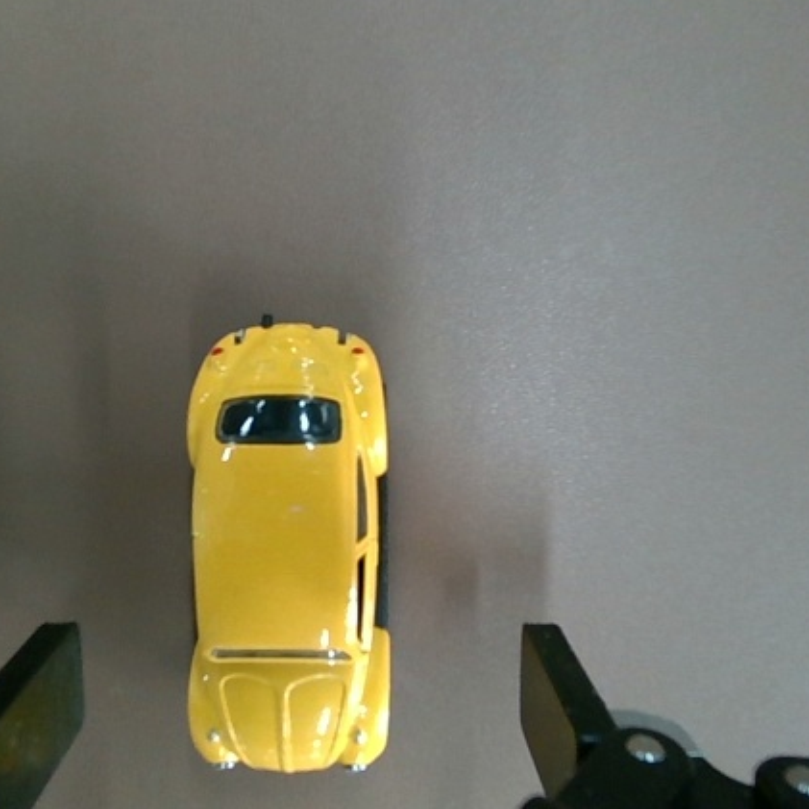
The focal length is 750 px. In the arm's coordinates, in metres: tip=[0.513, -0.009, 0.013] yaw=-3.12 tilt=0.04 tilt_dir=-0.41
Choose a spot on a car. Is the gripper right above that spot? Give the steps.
Car: pixel (287, 550)
Where the gripper would land: (303, 637)
Offset right in the image ~ -0.002 m
Offset up in the image ~ 0.023 m
Image right, in the arm's axes = (cos(yaw), sin(yaw)) = (cos(-3.12), sin(-3.12)) = (-1.000, -0.022)
Image up, in the arm's axes = (-sin(yaw), cos(yaw)) = (0.022, -1.000)
Move = offset right * image right + offset up * image up = -0.002 * (-1.000, -0.022) + 0.023 * (0.022, -1.000) = (0.003, -0.023) m
New position = tip + move = (0.513, -0.009) + (0.003, -0.023) = (0.516, -0.032) m
Length of the move = sqrt(0.003**2 + (-0.023)**2) = 0.023 m
Lined up (within 0.02 m)? 0.023 >= 0.02, so no
